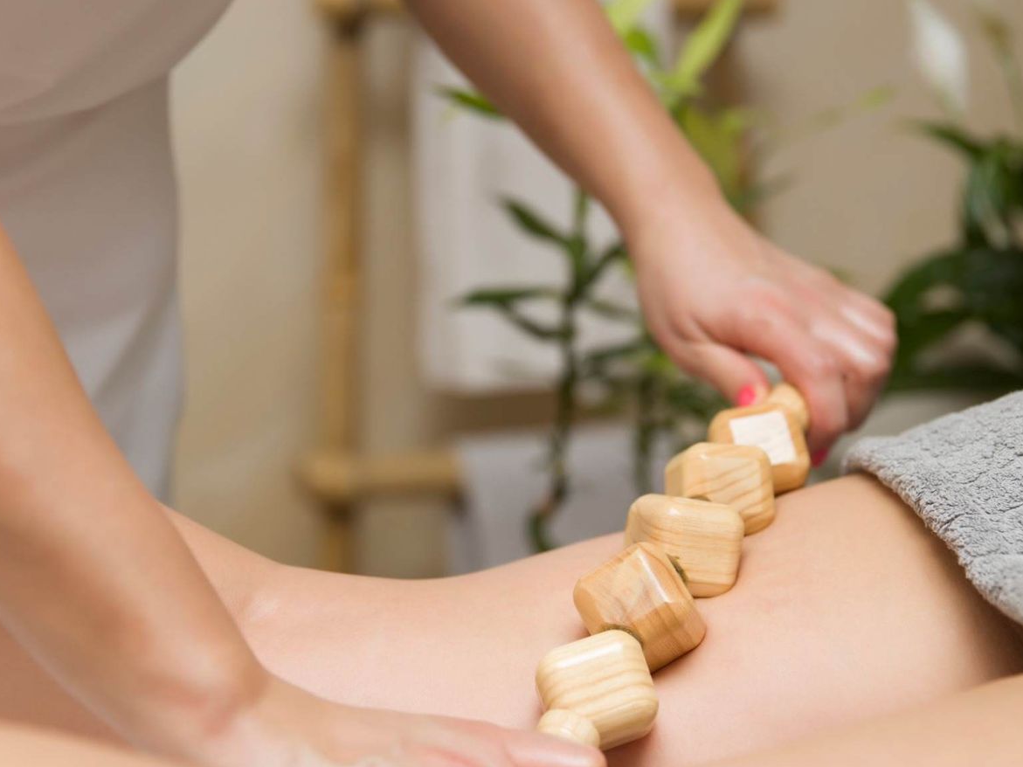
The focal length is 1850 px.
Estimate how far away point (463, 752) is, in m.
0.682
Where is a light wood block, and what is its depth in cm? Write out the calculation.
Location: (642, 604)
Edge pixels: (593, 571), (702, 642)
Size in the image = √((702 - 593)² + (642 - 571)²) = 130 px
Real size ≈ 5.6 cm
Distance = focal length · real size / size in the image = 1850 · 5.6 / 130 = 79.7 cm
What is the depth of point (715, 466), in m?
0.905
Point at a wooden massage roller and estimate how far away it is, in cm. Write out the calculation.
Location: (672, 571)
Edge pixels: (561, 735), (792, 390)
Size in the image = √((792 - 561)² + (735 - 390)²) = 415 px
Real size ≈ 18.5 cm
Distance = focal length · real size / size in the image = 1850 · 18.5 / 415 = 82.5 cm
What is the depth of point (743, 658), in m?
0.814
